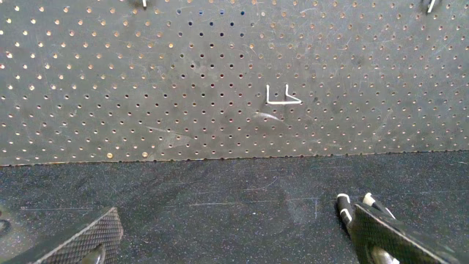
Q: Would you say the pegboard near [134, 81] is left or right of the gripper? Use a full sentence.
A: From the hand's current position, the pegboard near [134, 81] is to the left.
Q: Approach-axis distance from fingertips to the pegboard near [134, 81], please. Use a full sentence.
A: The gripper's remaining advance to be level with the pegboard near [134, 81] is 23.5 centimeters.
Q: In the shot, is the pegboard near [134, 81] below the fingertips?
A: No.
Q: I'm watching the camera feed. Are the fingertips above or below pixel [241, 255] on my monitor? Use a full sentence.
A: In the 2D image, the fingertips are above pixel [241, 255].
